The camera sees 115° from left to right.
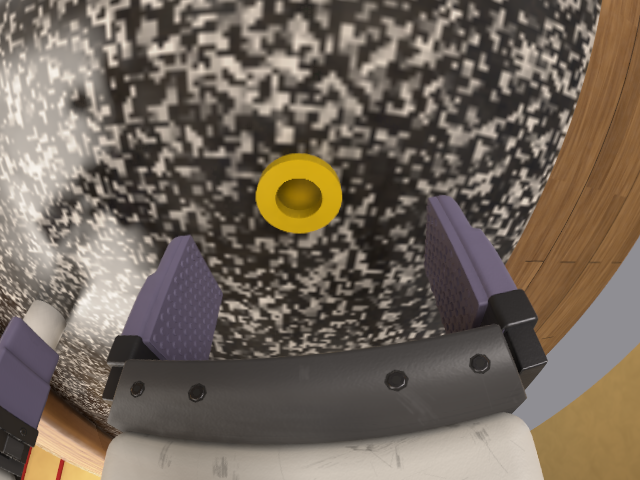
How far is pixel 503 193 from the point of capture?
0.155m

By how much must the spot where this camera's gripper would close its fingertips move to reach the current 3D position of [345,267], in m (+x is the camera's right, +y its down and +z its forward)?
(0.018, 0.011, 0.054)

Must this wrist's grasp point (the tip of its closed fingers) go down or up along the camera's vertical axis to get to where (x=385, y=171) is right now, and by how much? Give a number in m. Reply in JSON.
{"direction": "up", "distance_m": 0.037}

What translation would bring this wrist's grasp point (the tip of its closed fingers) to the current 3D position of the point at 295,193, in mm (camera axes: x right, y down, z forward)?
(-9, -27, 21)

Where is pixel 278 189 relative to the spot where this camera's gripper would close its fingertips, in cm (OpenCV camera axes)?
(-1.7, -2.9, 1.9)

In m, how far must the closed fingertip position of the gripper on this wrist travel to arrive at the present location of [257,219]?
0.044

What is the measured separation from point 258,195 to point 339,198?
0.038m

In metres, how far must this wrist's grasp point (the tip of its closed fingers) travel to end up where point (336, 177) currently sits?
0.036

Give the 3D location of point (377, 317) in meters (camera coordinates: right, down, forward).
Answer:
(0.040, 0.055, 0.217)

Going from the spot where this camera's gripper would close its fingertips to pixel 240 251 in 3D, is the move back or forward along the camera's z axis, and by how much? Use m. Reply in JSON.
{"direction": "forward", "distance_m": 0.043}

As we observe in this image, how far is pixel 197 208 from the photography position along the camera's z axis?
15.5 centimetres

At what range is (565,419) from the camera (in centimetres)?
407.7

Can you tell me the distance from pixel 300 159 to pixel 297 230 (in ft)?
0.125

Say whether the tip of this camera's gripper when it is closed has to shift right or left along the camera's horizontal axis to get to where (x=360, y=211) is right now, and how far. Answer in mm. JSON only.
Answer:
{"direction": "right", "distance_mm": 24}

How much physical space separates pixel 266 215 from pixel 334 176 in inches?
1.49

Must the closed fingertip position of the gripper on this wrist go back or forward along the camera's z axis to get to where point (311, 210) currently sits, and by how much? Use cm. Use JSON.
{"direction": "forward", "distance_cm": 2.4}

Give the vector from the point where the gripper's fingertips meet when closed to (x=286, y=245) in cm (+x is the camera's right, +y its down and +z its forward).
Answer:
(-1.5, -0.2, 4.1)

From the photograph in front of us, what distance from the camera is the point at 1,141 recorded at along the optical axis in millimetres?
114

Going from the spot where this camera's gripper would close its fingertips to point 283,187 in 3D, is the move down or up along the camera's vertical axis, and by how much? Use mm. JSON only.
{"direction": "up", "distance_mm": 30}

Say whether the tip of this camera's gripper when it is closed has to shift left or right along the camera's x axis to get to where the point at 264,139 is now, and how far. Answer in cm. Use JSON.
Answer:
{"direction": "left", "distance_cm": 2.1}
